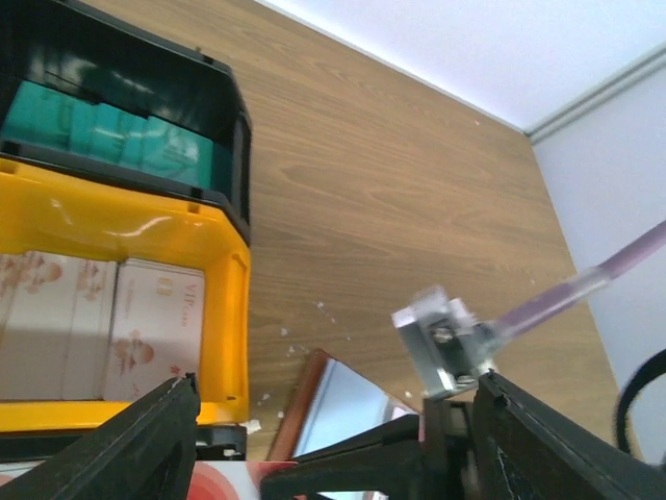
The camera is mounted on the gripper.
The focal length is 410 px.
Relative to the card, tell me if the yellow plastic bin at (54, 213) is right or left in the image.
left
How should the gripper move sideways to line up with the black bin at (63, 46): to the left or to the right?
left
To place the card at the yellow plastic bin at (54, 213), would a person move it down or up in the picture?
up
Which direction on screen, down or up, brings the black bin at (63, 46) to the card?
down
